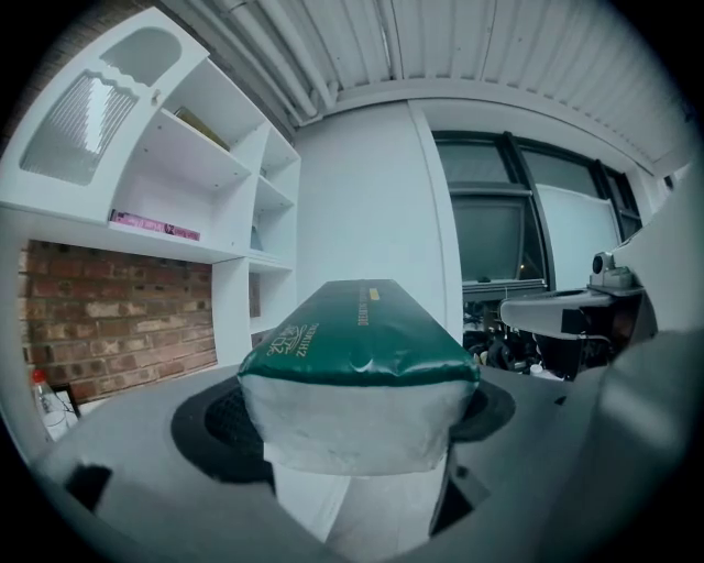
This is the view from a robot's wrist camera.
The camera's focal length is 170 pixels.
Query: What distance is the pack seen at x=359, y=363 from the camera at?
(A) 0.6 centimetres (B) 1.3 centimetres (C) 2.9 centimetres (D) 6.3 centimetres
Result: D
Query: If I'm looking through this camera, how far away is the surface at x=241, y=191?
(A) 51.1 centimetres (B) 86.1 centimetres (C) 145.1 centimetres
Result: A
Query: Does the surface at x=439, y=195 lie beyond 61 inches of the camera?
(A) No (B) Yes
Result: A
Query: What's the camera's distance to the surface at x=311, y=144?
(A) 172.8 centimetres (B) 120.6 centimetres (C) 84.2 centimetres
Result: B
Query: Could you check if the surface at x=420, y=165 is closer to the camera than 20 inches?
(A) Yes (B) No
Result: B
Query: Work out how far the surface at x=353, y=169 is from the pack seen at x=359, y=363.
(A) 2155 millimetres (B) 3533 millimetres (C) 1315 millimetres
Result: C
